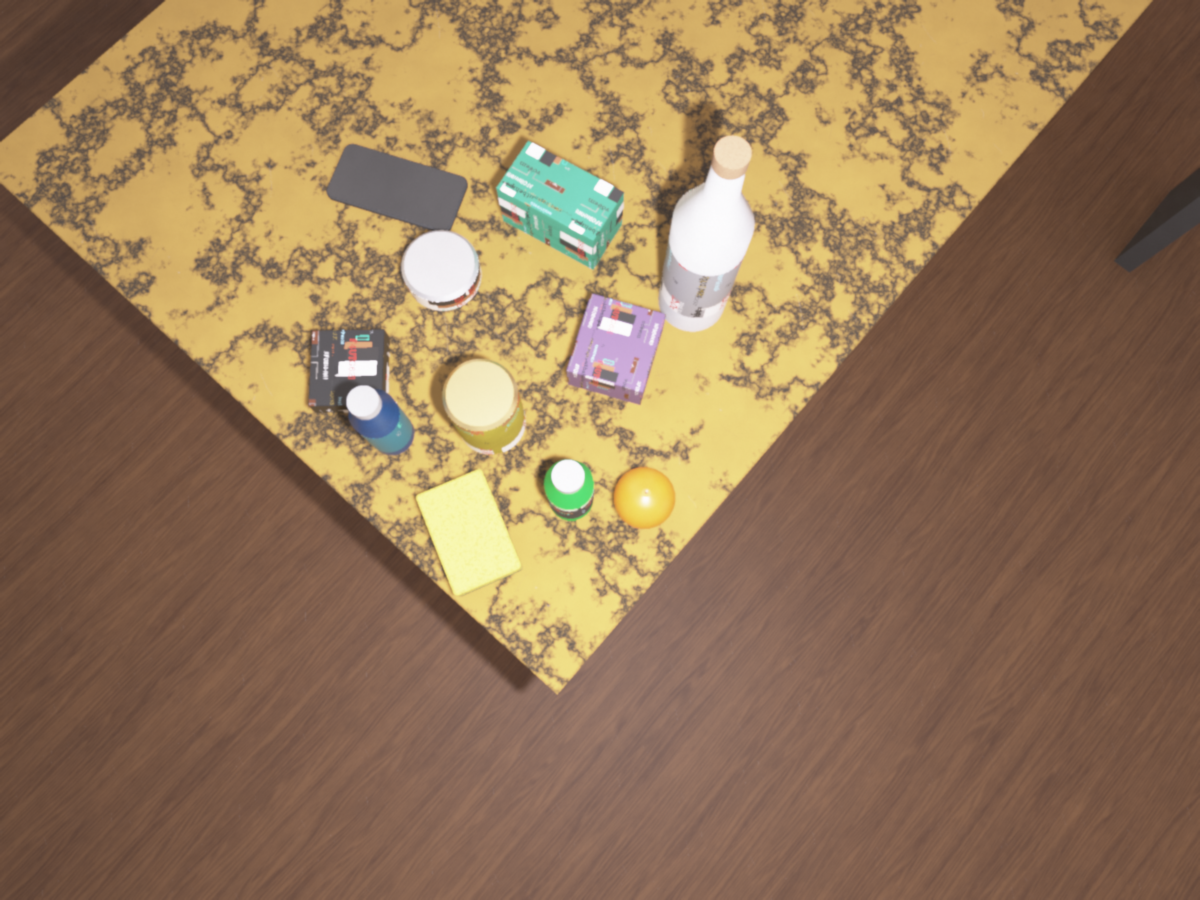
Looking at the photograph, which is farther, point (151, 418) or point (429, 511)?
point (151, 418)

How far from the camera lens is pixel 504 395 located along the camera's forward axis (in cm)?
85.5

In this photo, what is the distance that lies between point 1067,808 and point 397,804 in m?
1.13

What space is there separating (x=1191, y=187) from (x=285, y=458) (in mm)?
1715

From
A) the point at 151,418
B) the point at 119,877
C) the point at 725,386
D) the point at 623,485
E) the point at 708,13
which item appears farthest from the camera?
the point at 151,418

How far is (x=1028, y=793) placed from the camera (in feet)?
4.90

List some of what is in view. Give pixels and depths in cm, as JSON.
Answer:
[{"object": "bottle", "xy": [569, 489], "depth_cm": 82.1}]

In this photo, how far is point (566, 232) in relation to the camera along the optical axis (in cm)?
95.0

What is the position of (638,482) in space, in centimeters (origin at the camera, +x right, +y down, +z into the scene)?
(3.9, 3.3, 89.1)

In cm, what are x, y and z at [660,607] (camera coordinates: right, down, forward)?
(10.7, 27.9, 155.8)

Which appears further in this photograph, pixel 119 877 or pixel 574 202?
pixel 119 877

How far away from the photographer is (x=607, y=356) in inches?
36.52

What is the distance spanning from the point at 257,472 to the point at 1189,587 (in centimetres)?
169.4

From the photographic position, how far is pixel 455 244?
3.190ft

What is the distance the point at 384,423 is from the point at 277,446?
33.42 inches

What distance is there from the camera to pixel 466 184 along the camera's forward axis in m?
1.02

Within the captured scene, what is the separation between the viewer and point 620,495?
89.6cm

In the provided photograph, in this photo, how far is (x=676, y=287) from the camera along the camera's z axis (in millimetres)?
897
